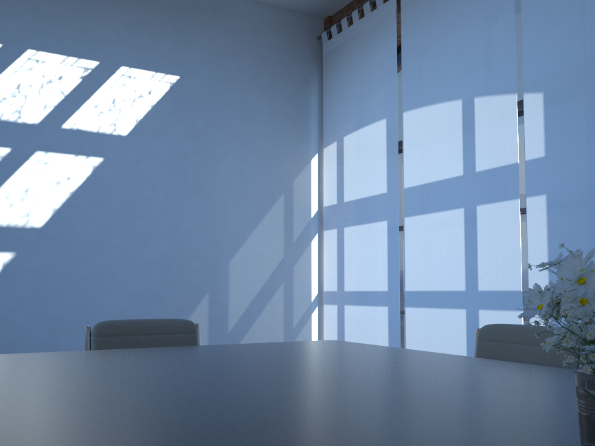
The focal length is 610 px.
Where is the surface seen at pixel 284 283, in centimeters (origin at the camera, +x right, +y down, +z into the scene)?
(-13, 61, 611)

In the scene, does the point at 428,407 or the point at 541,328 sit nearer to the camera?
the point at 428,407

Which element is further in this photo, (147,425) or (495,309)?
(495,309)

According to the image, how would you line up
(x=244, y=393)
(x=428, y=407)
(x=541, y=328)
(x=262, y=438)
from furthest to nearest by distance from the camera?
(x=541, y=328) > (x=244, y=393) > (x=428, y=407) > (x=262, y=438)

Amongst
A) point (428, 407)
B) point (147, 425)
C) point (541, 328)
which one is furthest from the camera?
point (541, 328)

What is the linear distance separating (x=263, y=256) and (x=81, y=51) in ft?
8.14

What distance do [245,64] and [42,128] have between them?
206 centimetres

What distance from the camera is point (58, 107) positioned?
17.1 feet

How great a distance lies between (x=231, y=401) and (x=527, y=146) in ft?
11.0

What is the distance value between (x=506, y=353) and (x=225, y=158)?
156 inches

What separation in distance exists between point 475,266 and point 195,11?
141 inches

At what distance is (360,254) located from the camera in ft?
18.7

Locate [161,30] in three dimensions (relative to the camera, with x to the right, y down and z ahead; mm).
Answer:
(-1262, -1789, 5733)

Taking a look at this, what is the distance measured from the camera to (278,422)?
1.12 metres

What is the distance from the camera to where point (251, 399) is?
1362 mm

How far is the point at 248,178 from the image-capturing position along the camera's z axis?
6024 mm

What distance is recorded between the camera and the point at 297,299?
20.2ft

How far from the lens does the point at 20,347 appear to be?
4.86m

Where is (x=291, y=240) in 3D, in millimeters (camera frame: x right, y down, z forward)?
(-59, 179, 6196)

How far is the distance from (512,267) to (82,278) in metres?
3.45

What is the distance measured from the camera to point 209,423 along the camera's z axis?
1.12 meters

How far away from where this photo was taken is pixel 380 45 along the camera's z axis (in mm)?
5607

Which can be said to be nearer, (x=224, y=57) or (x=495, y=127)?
(x=495, y=127)
